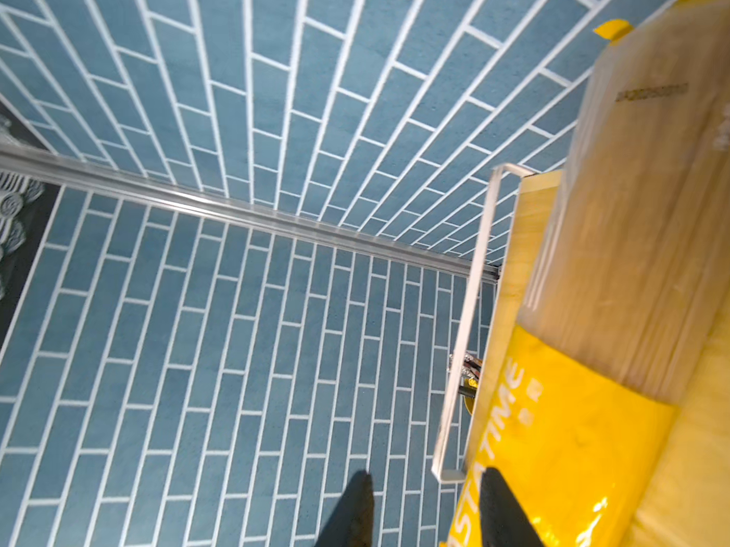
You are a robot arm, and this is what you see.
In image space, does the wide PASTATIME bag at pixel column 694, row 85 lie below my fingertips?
No.

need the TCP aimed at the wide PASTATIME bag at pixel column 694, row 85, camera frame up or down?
Up.

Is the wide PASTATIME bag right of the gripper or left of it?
Right.

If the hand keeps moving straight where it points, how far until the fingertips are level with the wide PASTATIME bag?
9.1 centimetres.

